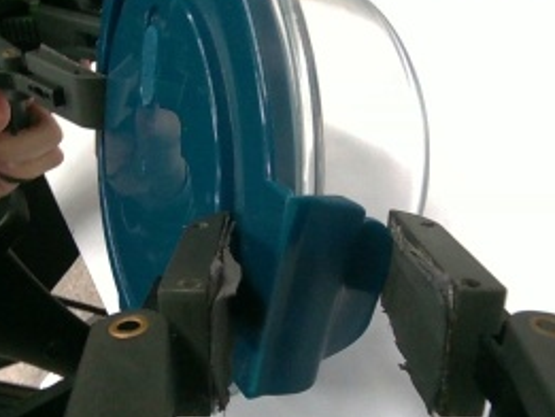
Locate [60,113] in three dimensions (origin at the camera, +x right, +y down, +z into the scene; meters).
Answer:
(-0.092, -0.040, 0.195)

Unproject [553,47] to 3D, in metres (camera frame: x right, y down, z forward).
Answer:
(0.106, -0.062, 0.180)

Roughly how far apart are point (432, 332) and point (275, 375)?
3.4 centimetres

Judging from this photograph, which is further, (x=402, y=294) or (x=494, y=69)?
(x=494, y=69)

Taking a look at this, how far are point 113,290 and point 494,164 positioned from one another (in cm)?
21.6

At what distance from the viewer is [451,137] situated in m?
0.189

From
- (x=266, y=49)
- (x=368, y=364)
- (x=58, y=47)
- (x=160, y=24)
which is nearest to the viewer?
(x=266, y=49)

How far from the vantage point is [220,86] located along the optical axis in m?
0.097

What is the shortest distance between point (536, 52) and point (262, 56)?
0.479 ft

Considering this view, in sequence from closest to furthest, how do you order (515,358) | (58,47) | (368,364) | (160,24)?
(515,358) < (160,24) < (368,364) < (58,47)

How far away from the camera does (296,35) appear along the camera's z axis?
90mm

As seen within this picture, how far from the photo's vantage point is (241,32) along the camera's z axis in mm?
90

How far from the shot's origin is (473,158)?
0.587 ft

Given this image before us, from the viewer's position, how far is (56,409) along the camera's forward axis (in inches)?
2.42

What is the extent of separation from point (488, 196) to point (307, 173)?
0.352ft

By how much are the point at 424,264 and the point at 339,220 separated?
0.017 m

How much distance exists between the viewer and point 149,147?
0.161 m

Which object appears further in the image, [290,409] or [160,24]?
[290,409]

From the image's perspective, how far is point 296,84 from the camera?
89mm

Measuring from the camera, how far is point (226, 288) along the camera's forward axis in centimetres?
8.0

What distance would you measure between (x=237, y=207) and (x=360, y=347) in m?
0.100

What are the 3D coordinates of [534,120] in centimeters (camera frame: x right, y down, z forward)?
(9.4, -3.2, 17.1)

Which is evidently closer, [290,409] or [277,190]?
[277,190]
